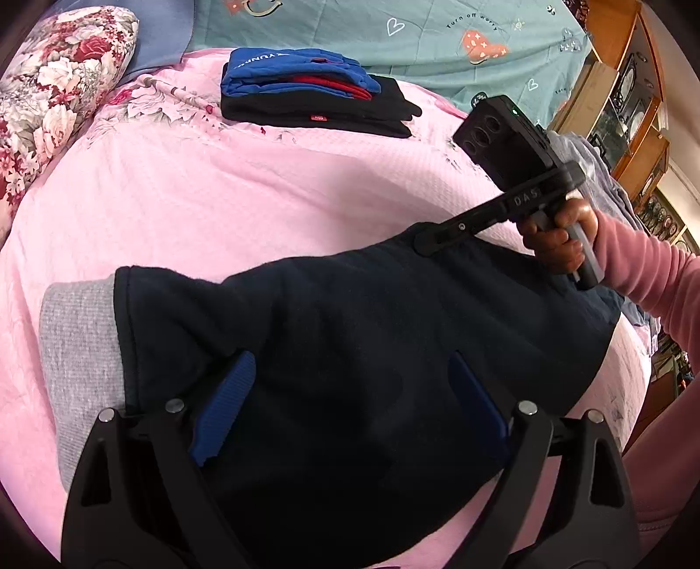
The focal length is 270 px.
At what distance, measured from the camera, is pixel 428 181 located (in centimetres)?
31.3

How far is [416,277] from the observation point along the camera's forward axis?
0.173 m

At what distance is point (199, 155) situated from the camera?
21.3 centimetres

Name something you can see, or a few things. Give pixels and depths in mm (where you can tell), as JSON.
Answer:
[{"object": "floral pillow", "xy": [53, 100]}, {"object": "pink bedspread", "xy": [219, 196], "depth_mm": 191}, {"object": "grey band", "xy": [79, 350]}, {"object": "teal sheet", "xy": [393, 39]}]

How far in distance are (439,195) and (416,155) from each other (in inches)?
3.67

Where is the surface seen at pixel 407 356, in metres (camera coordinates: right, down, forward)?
(0.031, 0.042, 0.138)

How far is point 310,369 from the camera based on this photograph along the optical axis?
0.120 meters

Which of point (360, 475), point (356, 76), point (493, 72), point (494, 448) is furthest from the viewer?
point (493, 72)

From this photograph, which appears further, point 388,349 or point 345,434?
point 388,349

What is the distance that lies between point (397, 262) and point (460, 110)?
2.318 ft

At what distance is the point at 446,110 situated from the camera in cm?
56.3

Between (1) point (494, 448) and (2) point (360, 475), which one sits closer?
(1) point (494, 448)

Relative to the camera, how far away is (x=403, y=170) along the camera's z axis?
310 mm

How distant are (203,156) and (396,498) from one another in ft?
0.981

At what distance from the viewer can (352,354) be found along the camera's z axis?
0.127m

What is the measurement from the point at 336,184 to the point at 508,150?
165 mm

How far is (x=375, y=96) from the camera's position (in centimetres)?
35.2

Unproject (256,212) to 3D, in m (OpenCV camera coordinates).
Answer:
(-0.071, -0.051, 0.193)
